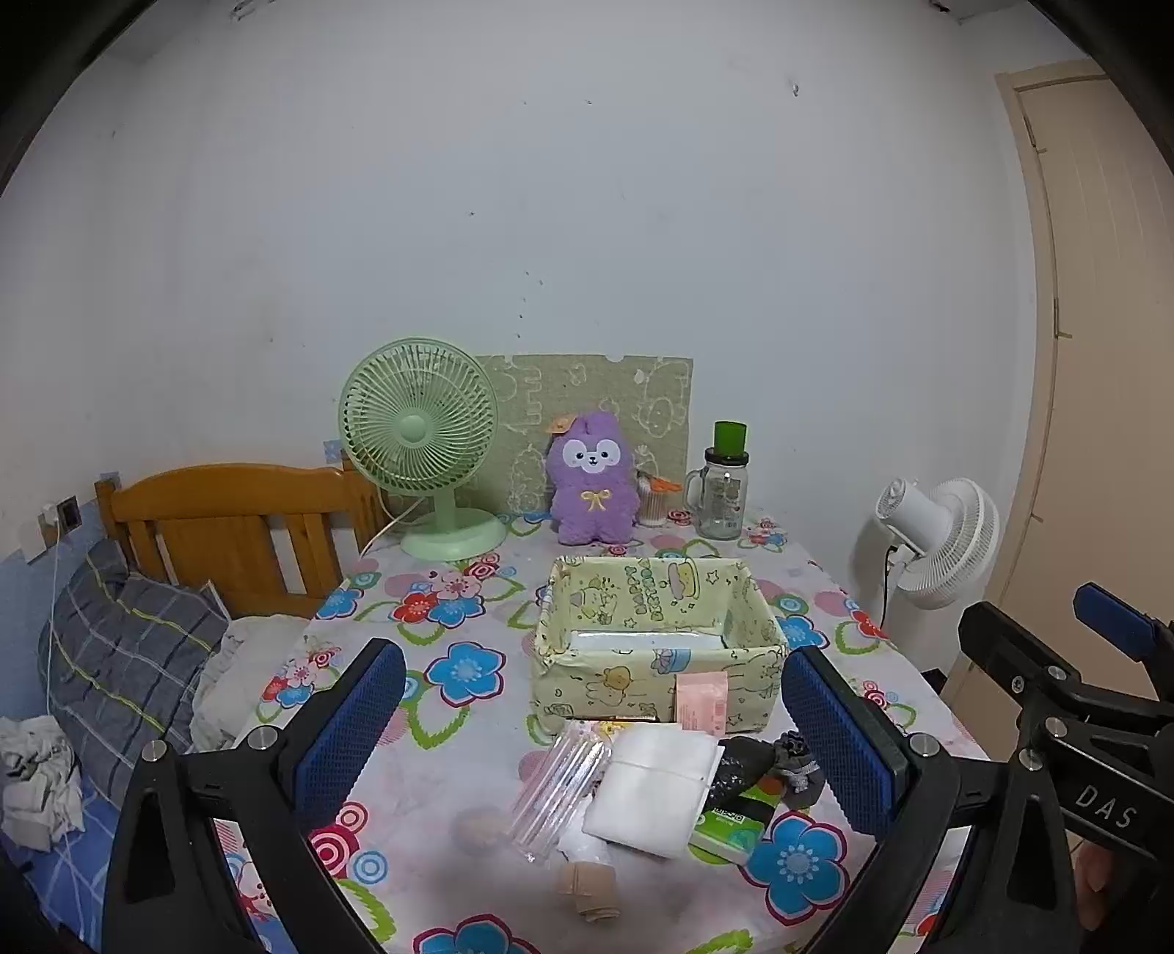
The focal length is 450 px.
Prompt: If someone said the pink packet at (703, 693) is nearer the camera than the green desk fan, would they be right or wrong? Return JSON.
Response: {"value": "right"}

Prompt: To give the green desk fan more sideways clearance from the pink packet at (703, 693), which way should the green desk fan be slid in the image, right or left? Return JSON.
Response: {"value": "left"}

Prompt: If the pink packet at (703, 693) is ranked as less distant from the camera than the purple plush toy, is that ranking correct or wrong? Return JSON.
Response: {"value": "correct"}

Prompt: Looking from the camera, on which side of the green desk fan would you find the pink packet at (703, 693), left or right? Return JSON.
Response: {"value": "right"}

